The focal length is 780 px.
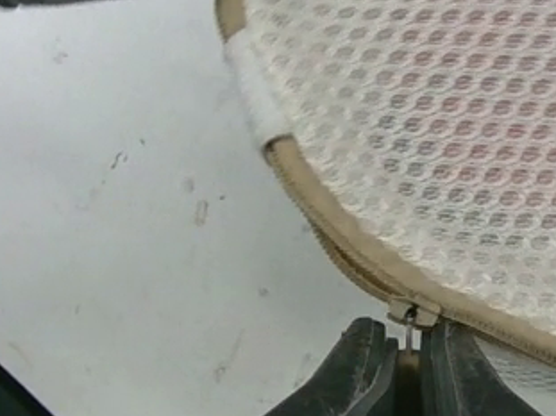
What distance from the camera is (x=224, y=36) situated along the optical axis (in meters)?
0.160

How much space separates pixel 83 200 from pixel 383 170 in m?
0.270

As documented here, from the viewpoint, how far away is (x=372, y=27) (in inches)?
6.00

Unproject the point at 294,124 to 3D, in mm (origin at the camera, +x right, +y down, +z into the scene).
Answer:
(4, -16, 151)

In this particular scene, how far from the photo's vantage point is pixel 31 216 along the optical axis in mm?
409

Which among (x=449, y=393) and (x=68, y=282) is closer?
(x=449, y=393)

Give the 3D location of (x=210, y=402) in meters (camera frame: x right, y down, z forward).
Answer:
(-0.026, 0.078, 0.315)

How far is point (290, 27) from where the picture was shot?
6.13 inches

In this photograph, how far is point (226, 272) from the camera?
13.10 inches

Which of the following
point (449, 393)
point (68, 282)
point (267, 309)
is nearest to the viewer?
point (449, 393)

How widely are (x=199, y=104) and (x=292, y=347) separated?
130 mm

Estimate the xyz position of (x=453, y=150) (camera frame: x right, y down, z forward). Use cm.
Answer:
(3.3, -1.1, 14.4)

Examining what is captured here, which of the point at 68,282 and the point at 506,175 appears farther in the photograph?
the point at 68,282

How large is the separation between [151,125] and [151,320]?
0.316 feet

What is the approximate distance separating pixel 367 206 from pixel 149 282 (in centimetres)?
22.3

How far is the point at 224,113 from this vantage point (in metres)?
0.364

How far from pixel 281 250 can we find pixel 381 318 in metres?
0.055

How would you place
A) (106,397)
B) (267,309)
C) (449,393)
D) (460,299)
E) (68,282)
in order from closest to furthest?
(449,393)
(460,299)
(267,309)
(106,397)
(68,282)

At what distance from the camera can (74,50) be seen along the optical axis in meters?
0.435

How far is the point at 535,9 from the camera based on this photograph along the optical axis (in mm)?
144

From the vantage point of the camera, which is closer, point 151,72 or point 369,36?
point 369,36

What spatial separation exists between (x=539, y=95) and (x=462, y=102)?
15 millimetres

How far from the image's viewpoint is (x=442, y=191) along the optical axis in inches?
5.63
